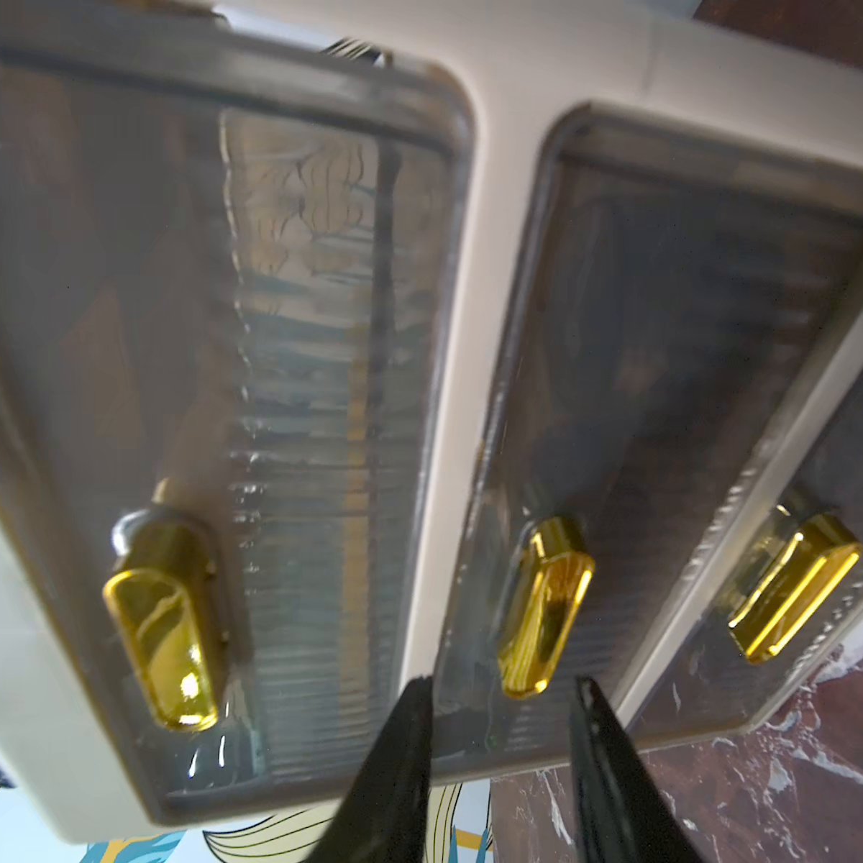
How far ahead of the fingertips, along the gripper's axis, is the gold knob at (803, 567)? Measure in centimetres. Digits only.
3.5
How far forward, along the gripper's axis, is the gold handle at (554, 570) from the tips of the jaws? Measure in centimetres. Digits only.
1.6
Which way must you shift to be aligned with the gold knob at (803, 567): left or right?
right
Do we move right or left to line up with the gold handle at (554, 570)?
right
